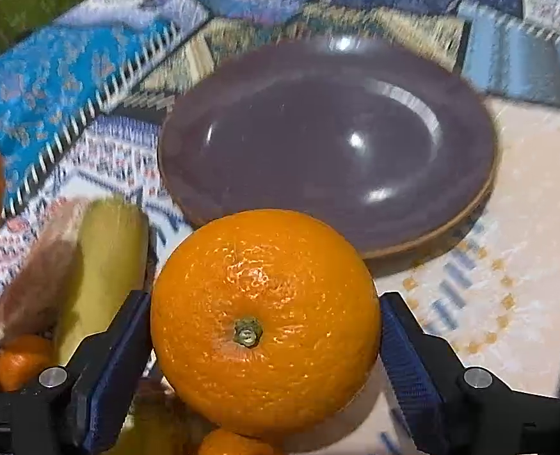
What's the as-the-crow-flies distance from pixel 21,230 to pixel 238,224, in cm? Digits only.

21.0

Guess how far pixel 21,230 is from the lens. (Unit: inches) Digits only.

9.1

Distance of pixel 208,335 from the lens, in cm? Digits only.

9.1

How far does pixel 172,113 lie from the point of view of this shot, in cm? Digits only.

23.3

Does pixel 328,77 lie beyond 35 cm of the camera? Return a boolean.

False

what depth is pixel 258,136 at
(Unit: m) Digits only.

0.234

